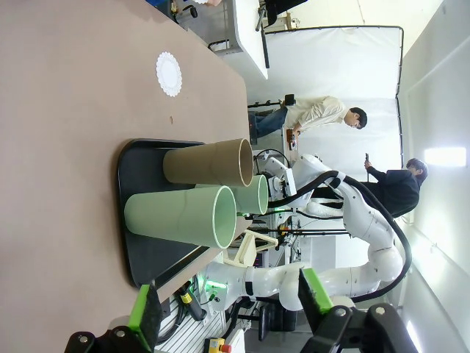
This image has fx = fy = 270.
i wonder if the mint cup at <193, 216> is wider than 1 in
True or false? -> True.
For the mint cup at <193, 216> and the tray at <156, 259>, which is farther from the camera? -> The tray.
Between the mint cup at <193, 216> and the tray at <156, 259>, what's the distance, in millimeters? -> 200 mm.
